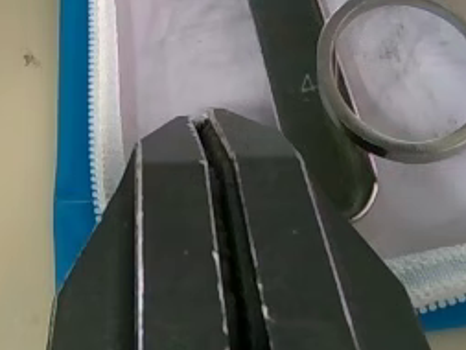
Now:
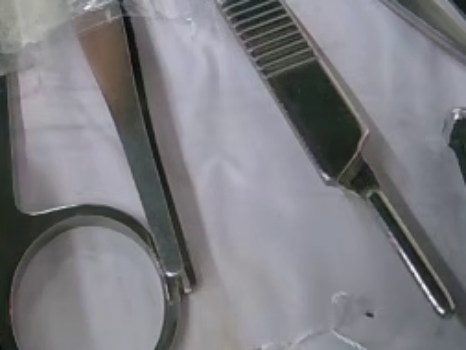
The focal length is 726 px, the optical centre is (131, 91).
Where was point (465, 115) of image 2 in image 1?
out of view
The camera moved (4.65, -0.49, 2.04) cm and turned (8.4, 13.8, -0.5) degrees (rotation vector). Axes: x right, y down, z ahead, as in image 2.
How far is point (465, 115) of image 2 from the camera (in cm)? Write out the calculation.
In image 1: out of view, so can't triangulate
Depth ≈ 9.1 cm
